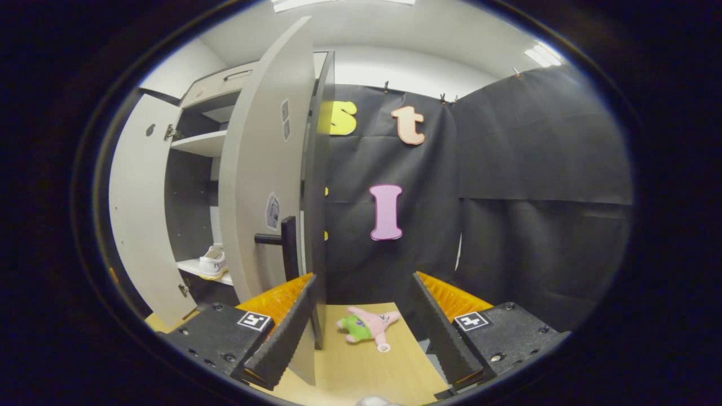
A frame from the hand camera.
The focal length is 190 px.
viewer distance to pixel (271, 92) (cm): 12
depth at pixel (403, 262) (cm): 93
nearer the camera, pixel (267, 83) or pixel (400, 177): pixel (267, 83)
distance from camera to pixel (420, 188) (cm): 92
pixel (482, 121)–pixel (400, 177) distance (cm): 59
